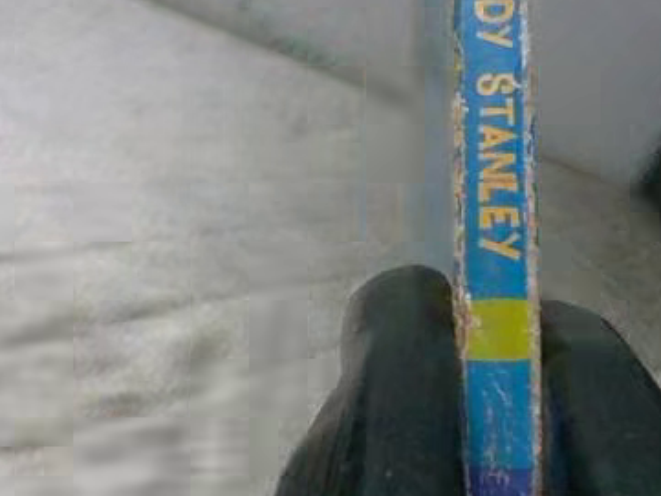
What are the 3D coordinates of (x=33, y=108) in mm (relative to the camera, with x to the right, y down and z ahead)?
(-329, -156, 896)

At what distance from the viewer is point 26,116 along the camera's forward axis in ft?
2.889

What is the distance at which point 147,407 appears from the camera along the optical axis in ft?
1.927

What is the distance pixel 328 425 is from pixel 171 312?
2.086ft

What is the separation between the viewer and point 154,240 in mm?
770

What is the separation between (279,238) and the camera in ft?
2.806

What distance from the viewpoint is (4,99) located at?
89.3 centimetres

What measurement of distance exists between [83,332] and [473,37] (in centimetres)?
59.8

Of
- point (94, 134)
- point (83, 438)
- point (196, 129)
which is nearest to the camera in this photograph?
point (83, 438)

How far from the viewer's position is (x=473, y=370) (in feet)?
0.227

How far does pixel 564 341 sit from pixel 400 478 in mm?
23

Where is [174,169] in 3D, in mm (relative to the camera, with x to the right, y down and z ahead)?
(-176, -91, 899)

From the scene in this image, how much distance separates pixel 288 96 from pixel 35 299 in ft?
2.192

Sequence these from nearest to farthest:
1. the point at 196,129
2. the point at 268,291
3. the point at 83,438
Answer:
the point at 83,438 < the point at 268,291 < the point at 196,129

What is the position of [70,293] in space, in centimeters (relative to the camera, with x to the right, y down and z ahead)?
(-21.6, 3.9, 66.5)

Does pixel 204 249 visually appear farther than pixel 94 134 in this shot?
No

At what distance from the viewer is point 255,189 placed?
3.041 feet

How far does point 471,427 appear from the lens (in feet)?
0.221

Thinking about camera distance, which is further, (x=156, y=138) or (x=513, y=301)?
(x=156, y=138)

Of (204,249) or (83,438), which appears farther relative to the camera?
(204,249)

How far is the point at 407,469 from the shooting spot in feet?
0.199

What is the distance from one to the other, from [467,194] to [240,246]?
0.747 metres

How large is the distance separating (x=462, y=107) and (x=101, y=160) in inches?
32.58
